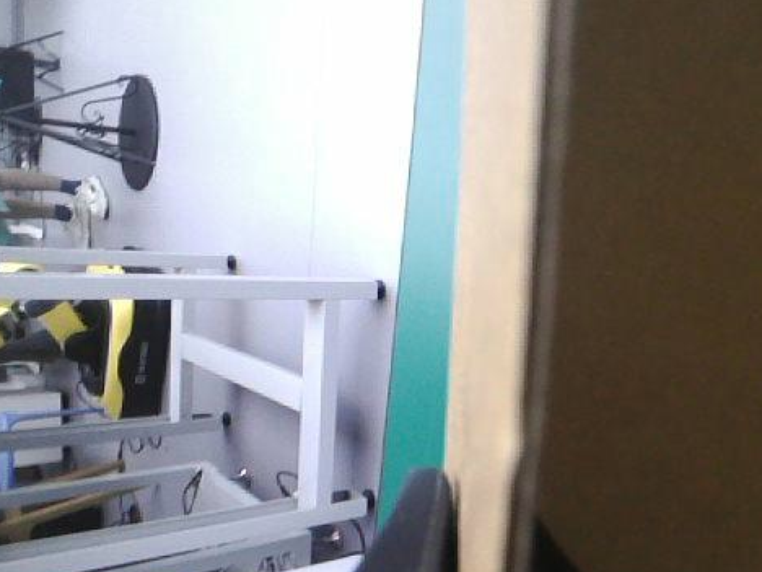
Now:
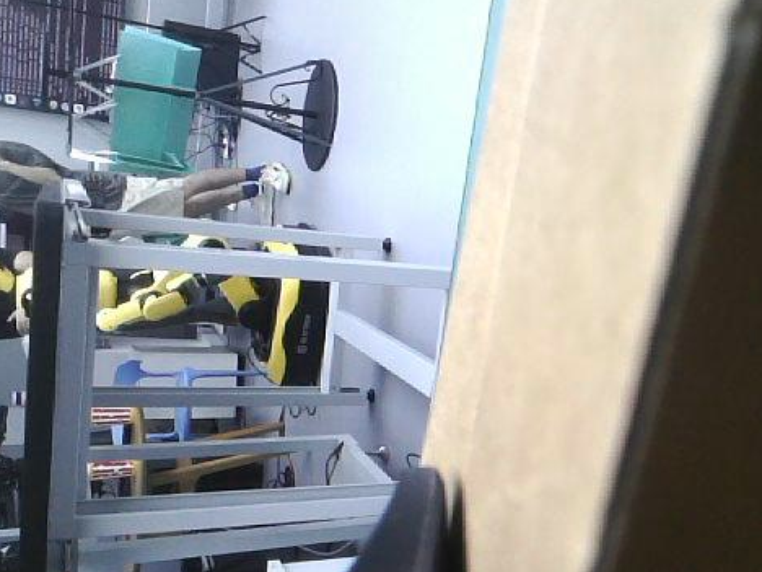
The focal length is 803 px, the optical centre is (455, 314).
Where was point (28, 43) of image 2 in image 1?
out of view
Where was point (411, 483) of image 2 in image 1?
on the gripper
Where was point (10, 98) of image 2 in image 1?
out of view
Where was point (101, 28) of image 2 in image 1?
out of view
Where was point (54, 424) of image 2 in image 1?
out of view
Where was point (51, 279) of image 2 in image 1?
out of view
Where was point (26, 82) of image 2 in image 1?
out of view
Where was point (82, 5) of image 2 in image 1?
out of view
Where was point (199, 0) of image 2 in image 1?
out of view
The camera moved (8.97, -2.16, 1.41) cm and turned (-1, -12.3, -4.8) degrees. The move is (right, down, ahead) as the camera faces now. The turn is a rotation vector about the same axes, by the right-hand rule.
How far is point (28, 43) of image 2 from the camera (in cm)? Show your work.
Same point in image 1: out of view, so can't triangulate
Estimated depth ≈ 445.3 cm
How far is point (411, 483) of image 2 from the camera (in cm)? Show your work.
Same point in image 1: it moves with the camera, so can't triangulate
Estimated depth ≈ 11.0 cm
